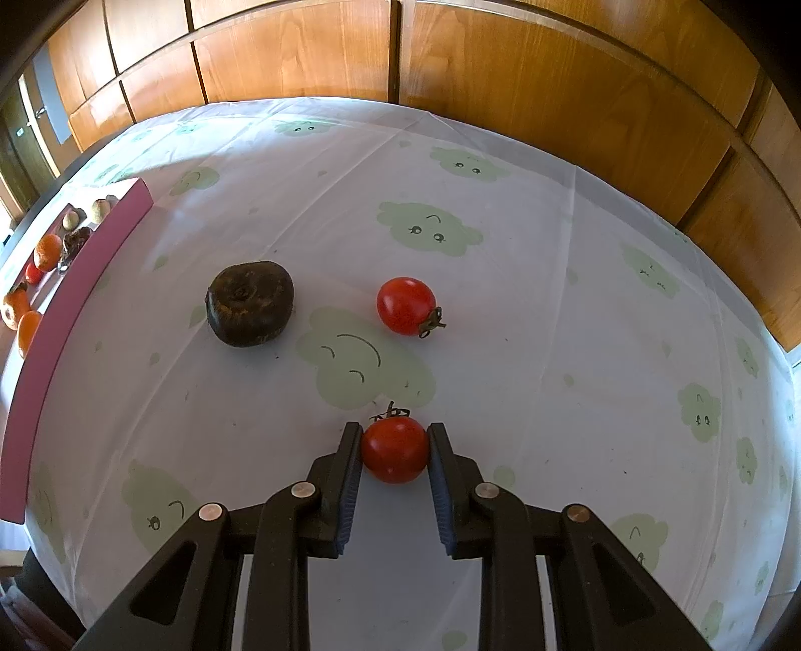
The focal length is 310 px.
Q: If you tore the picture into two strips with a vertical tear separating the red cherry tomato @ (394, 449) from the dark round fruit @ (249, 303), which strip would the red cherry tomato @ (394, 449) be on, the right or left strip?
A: Right.
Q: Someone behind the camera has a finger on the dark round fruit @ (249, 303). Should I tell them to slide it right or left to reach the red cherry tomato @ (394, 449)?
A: Right.
